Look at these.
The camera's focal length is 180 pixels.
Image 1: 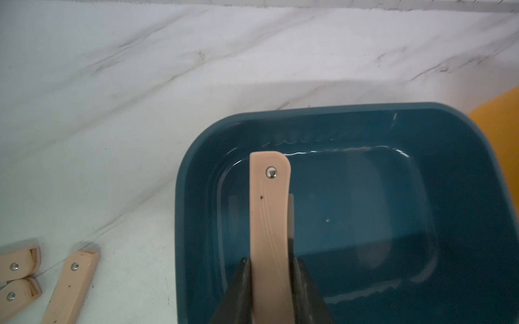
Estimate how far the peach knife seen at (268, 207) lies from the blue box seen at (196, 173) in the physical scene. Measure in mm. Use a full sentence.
Between the blue box seen at (196, 173) and the peach knife seen at (268, 207), the distance is 71 mm.

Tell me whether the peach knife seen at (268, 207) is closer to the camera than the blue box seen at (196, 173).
Yep.

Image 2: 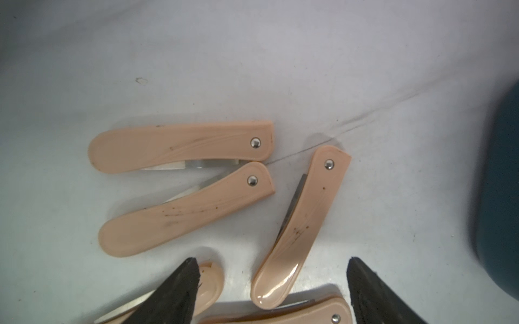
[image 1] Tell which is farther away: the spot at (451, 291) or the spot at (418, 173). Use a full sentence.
As for the spot at (451, 291) and the spot at (418, 173), the farther away is the spot at (418, 173).

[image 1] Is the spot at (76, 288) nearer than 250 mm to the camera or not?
Yep.

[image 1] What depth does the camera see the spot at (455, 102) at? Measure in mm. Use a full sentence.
The spot at (455, 102) sits 236 mm from the camera.

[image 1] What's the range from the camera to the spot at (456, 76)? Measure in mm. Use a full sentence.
Seen from the camera, the spot at (456, 76) lies at a depth of 246 mm.

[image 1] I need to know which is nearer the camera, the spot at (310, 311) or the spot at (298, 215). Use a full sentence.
Comparing how far the spot at (310, 311) and the spot at (298, 215) are from the camera, the nearer is the spot at (310, 311).

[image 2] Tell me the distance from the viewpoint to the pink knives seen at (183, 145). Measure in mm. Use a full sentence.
The camera sees the pink knives seen at (183, 145) at a depth of 97 mm.

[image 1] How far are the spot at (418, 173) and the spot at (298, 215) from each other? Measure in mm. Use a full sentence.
The actual distance between the spot at (418, 173) and the spot at (298, 215) is close to 134 mm.

